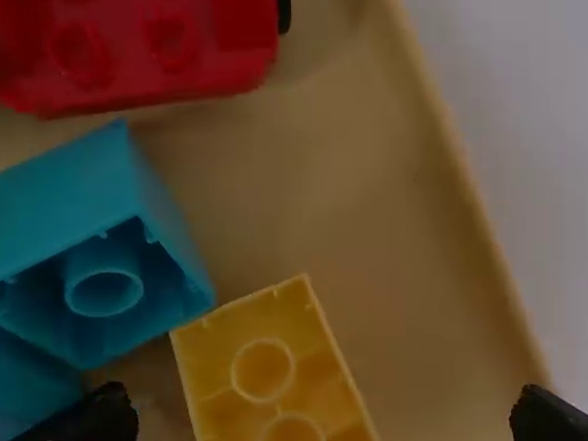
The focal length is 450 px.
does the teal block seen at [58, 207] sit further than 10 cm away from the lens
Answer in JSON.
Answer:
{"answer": false}
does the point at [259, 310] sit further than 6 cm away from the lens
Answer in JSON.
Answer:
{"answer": true}
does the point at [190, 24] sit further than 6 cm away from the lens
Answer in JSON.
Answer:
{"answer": true}
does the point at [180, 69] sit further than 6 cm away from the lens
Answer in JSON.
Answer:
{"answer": true}
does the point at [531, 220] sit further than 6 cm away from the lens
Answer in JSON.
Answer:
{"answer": true}
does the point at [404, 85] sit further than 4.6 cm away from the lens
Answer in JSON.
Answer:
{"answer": true}
